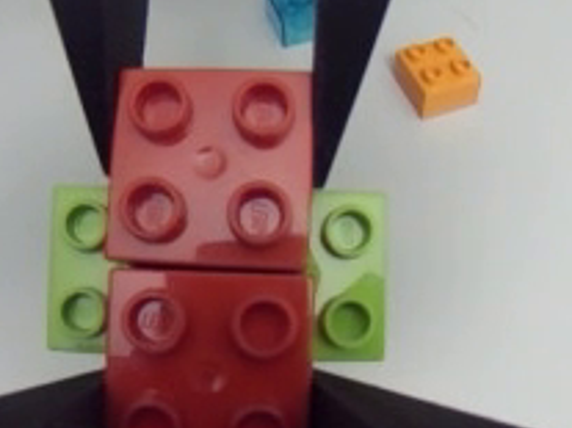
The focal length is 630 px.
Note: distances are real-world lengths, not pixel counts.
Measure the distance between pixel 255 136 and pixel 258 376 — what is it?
38 millimetres

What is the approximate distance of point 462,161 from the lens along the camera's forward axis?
0.282 metres

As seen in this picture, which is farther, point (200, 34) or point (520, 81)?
point (200, 34)

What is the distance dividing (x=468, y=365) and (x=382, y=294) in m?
0.143

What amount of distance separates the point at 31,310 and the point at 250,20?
7.76 inches

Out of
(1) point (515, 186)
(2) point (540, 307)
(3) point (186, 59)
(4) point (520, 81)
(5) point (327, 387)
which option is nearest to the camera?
(5) point (327, 387)

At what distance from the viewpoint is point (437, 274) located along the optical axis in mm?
253

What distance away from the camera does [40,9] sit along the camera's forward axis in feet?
1.208

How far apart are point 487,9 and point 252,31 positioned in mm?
137

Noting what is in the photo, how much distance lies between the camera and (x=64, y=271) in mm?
106

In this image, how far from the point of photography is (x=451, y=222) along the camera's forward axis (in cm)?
26.6

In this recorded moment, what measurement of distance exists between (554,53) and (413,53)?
9.3cm

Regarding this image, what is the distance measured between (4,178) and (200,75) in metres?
0.237

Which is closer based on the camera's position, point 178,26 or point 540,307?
point 540,307

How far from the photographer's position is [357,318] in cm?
10.8

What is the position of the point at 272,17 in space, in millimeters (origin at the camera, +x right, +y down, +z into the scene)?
(-6, -107, 332)

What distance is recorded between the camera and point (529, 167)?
0.914ft

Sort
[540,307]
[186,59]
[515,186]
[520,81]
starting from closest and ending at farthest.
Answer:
[540,307], [515,186], [520,81], [186,59]

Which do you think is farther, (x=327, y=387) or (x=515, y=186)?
(x=515, y=186)

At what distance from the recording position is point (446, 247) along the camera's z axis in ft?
0.853

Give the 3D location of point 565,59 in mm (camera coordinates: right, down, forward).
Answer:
(154, -84, 314)

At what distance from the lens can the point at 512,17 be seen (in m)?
0.333

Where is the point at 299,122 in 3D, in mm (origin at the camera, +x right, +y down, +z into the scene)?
(2, -14, 96)
